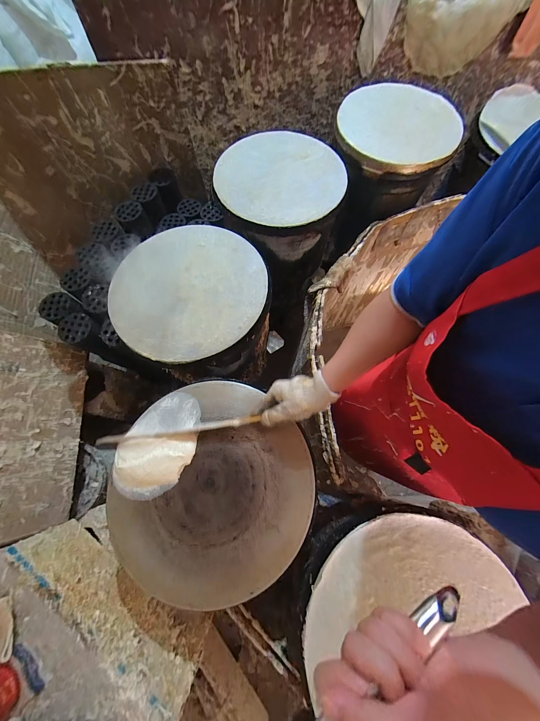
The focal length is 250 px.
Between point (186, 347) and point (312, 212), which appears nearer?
point (186, 347)

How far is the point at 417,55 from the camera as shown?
90.6 centimetres

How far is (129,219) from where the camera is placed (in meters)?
0.902

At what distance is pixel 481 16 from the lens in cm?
85.4

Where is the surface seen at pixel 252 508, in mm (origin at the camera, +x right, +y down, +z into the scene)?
(-32, 269, 452)

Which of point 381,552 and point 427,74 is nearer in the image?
point 381,552

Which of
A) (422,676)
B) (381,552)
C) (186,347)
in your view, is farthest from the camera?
(186,347)

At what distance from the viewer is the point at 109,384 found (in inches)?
40.34

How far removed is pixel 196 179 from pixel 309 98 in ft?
1.932

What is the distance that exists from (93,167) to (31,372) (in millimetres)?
849

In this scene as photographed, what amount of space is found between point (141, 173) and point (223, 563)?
4.615ft

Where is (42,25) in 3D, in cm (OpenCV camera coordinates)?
(-141.1, -207.8, 154.5)

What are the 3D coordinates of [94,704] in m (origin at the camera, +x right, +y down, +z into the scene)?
(-0.275, 0.540, 0.391)

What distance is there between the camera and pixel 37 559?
48.4cm

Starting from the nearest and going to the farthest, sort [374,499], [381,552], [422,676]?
1. [422,676]
2. [381,552]
3. [374,499]

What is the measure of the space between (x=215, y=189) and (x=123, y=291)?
0.416 m

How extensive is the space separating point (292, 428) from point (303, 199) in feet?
2.042

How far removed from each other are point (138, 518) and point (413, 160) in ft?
4.412

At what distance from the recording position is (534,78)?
0.974m

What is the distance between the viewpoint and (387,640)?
189 mm

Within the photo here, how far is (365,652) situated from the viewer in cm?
18.8

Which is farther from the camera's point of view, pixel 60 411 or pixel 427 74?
pixel 427 74

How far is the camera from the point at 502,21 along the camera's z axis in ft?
2.840
